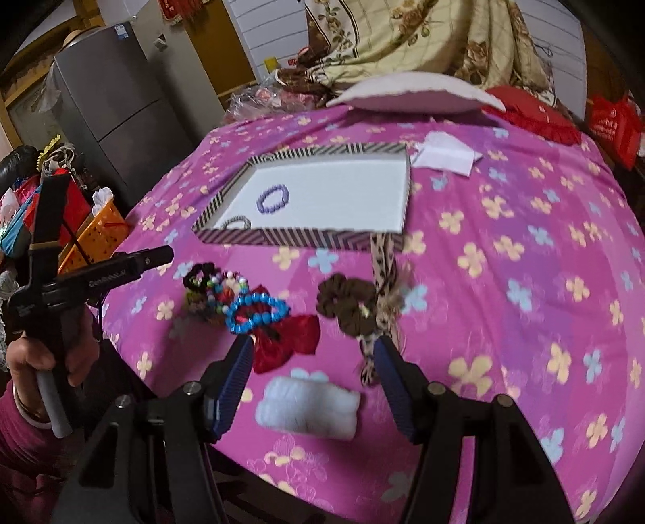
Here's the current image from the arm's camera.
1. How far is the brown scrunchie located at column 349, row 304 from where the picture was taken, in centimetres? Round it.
23 centimetres, roughly.
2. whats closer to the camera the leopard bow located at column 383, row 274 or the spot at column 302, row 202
The leopard bow located at column 383, row 274 is nearer the lens.
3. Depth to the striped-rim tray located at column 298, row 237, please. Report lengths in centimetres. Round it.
Depth: 31 centimetres.
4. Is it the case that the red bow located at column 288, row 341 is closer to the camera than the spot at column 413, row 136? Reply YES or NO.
YES
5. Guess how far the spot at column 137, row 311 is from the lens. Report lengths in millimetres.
355 millimetres.
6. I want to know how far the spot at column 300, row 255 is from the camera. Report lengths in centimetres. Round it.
It's 32 centimetres away.
